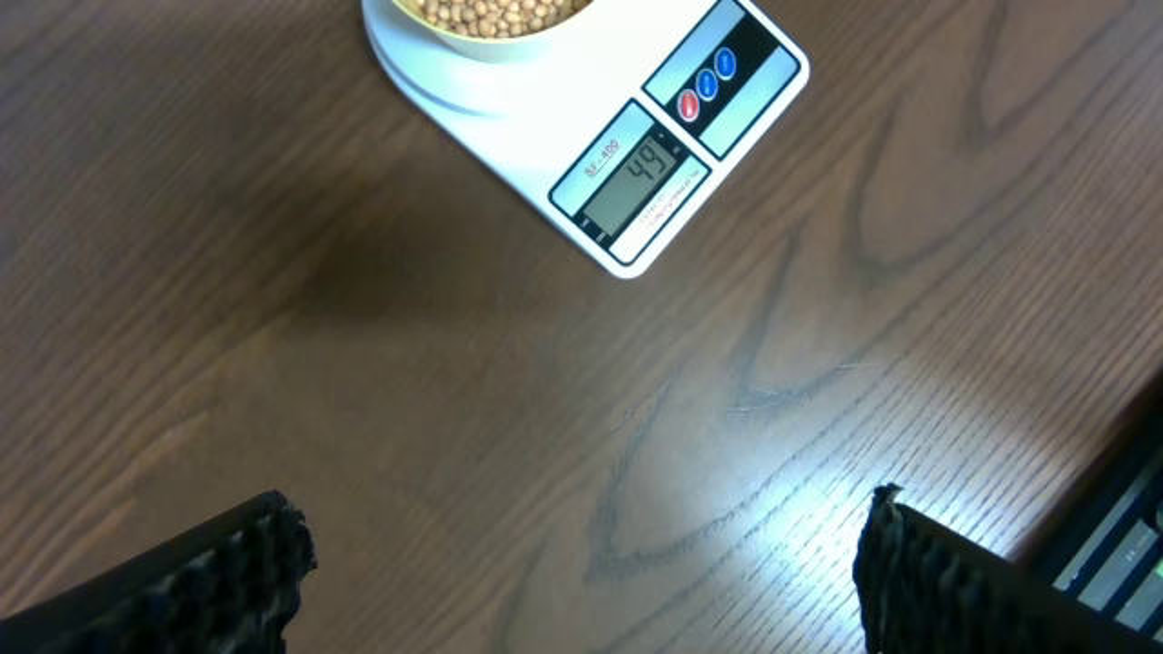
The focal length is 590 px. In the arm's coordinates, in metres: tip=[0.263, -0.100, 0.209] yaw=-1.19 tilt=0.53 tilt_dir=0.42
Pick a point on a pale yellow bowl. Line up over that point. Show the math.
Pale yellow bowl: pixel (522, 48)
Going straight down, the gripper lands at: (592, 423)
Offset right in the image ~ -0.032 m
Offset up in the image ~ 0.165 m
Image right, in the arm's axes = (cos(yaw), sin(yaw)) = (cos(-1.19), sin(-1.19)) = (0.372, -0.928)
Image up, in the arm's axes = (-sin(yaw), cos(yaw)) = (0.928, 0.372)
Move = offset right * image right + offset up * image up = -0.032 * (0.372, -0.928) + 0.165 * (0.928, 0.372) = (0.141, 0.091) m
Target = tip + move = (0.263, -0.100) + (0.141, 0.091) = (0.404, -0.009) m
Distance to move = sqrt(0.141**2 + 0.091**2) = 0.168 m
Lined up already (within 0.02 m)? 0.168 >= 0.02, so no
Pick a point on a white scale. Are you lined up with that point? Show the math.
White scale: pixel (615, 126)
Going straight down, the gripper lands at: (592, 423)
Offset right in the image ~ 0.010 m
Offset up in the image ~ 0.150 m
Image right, in the arm's axes = (cos(yaw), sin(yaw)) = (cos(-1.19), sin(-1.19)) = (0.372, -0.928)
Image up, in the arm's axes = (-sin(yaw), cos(yaw)) = (0.928, 0.372)
Move = offset right * image right + offset up * image up = 0.010 * (0.372, -0.928) + 0.150 * (0.928, 0.372) = (0.143, 0.047) m
Target = tip + move = (0.263, -0.100) + (0.143, 0.047) = (0.406, -0.053) m
Distance to move = sqrt(0.143**2 + 0.047**2) = 0.151 m
Lined up (within 0.02 m)? 0.151 >= 0.02, so no
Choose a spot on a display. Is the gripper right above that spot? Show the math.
Display: pixel (647, 164)
Going straight down, the gripper lands at: (592, 423)
Offset right in the image ~ 0.026 m
Offset up in the image ~ 0.132 m
Image right, in the arm's axes = (cos(yaw), sin(yaw)) = (cos(-1.19), sin(-1.19)) = (0.372, -0.928)
Image up, in the arm's axes = (-sin(yaw), cos(yaw)) = (0.928, 0.372)
Move = offset right * image right + offset up * image up = 0.026 * (0.372, -0.928) + 0.132 * (0.928, 0.372) = (0.132, 0.025) m
Target = tip + move = (0.263, -0.100) + (0.132, 0.025) = (0.395, -0.075) m
Distance to move = sqrt(0.132**2 + 0.025**2) = 0.134 m
Lined up (within 0.02 m)? 0.134 >= 0.02, so no
